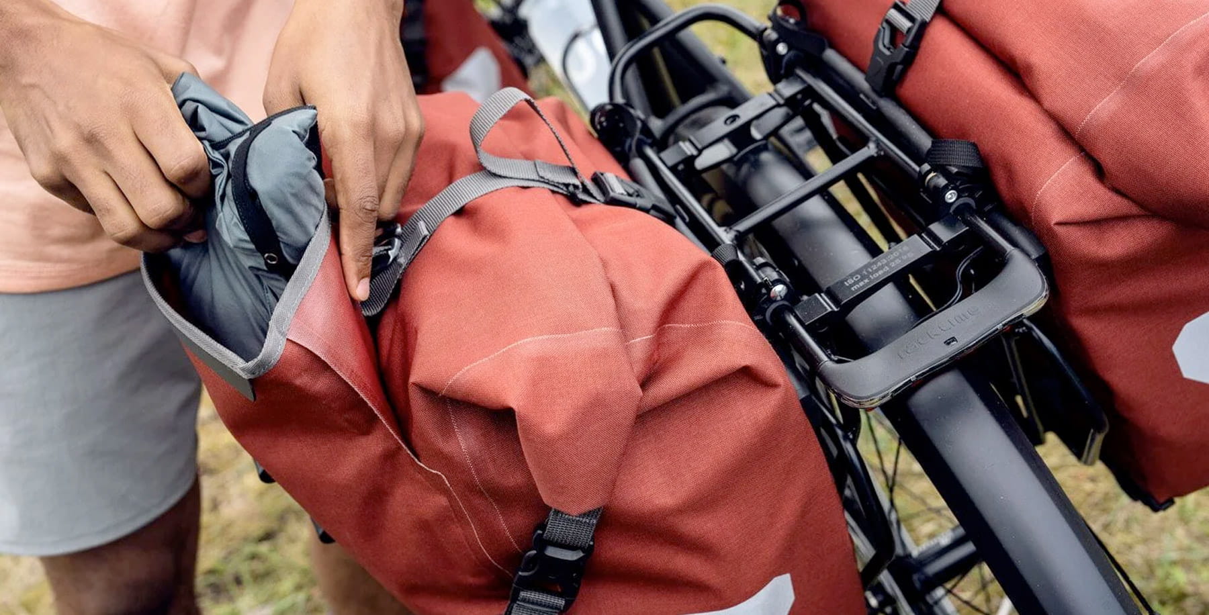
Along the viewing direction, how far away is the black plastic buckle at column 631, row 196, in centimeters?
Depth: 94cm.
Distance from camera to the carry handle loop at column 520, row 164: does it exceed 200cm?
No
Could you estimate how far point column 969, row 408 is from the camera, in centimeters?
85cm, roughly.
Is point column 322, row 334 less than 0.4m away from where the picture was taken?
No
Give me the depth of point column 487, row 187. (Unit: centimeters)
Somewhere near 90cm.
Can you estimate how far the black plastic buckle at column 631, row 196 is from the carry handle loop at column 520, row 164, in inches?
Straight line: 3in.
